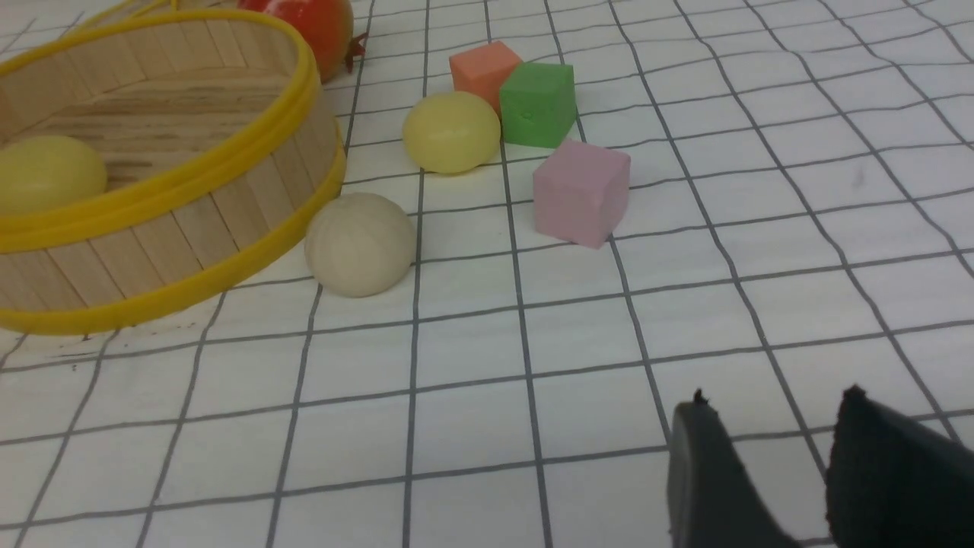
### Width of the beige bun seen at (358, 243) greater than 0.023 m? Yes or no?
yes

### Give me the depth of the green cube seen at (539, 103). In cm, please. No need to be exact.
Its depth is about 38 cm.

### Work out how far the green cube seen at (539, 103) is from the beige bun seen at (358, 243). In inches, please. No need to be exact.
approx 5 in

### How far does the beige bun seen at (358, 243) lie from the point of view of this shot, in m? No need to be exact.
Somewhere near 0.31 m.

